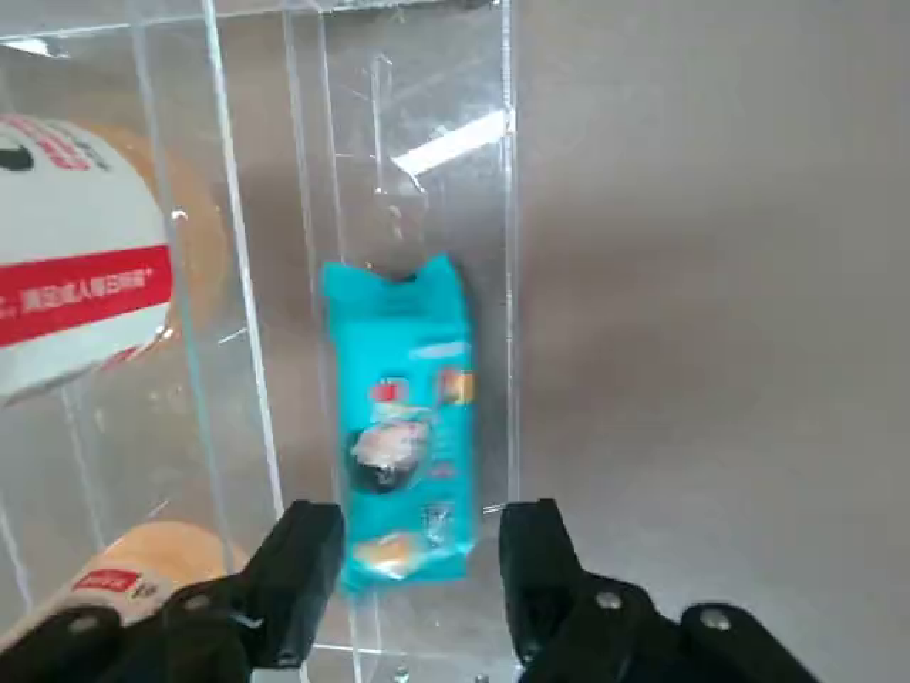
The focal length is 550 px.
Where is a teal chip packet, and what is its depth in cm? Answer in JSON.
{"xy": [400, 333], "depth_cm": 18.3}
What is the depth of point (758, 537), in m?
0.238
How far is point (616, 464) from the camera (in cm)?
23.8
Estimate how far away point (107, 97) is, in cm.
22.5
